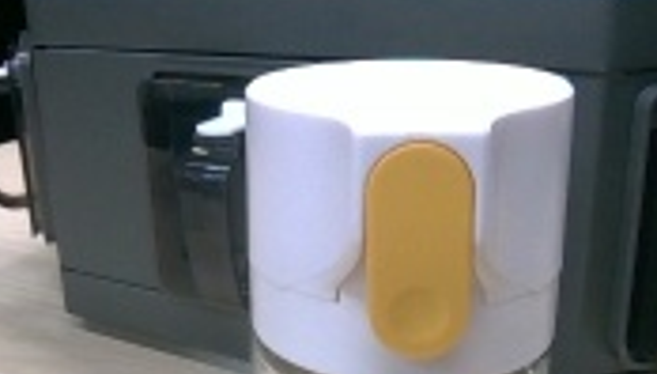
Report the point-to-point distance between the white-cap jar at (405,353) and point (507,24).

11.7 centimeters

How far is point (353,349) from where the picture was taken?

13.4 centimeters

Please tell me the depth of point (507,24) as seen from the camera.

21.5 centimeters

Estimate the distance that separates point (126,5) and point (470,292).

18.8 centimeters

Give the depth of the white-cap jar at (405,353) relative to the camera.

12.4 centimeters

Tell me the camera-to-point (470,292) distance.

12.2 centimeters

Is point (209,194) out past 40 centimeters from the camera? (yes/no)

no

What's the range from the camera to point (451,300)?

12.1 centimeters

